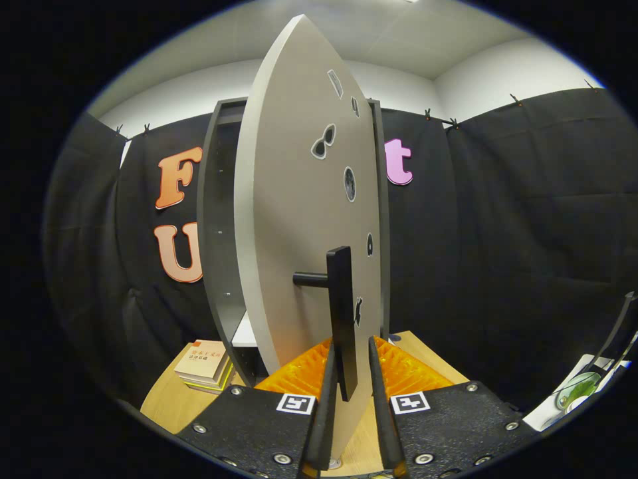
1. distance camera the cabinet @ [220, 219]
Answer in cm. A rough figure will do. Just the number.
47
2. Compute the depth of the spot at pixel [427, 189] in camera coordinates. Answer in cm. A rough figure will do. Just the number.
95
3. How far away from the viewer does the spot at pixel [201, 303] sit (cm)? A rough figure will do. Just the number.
81
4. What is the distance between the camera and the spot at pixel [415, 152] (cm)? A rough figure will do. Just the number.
94
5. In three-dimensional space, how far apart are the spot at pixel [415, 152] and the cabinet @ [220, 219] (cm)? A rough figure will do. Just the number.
96
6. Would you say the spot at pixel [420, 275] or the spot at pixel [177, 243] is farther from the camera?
spot at pixel [420, 275]
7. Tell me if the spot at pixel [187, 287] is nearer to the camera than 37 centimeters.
no
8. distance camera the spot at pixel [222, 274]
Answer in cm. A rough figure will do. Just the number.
45
